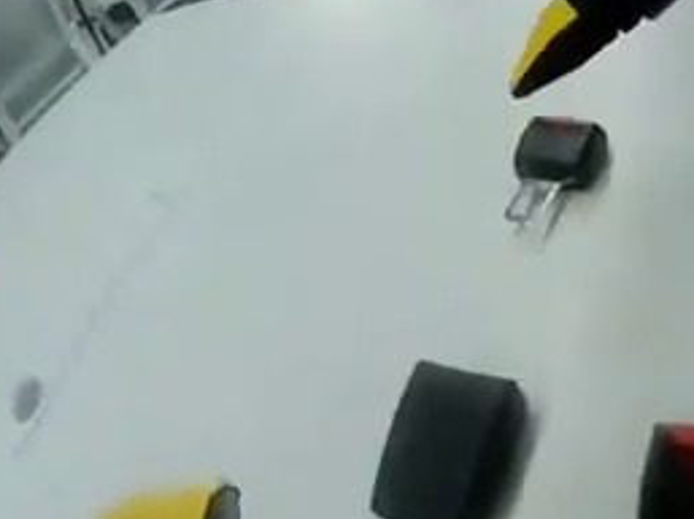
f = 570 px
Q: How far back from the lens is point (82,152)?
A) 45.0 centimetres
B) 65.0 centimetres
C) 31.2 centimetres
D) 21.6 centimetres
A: B) 65.0 centimetres
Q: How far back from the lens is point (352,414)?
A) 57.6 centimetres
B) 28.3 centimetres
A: B) 28.3 centimetres
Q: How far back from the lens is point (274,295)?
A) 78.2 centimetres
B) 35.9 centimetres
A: B) 35.9 centimetres
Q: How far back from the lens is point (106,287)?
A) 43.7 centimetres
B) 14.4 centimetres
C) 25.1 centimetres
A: A) 43.7 centimetres
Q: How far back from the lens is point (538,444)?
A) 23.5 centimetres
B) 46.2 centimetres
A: A) 23.5 centimetres
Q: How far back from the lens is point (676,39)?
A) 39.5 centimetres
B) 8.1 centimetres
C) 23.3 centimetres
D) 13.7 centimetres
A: A) 39.5 centimetres
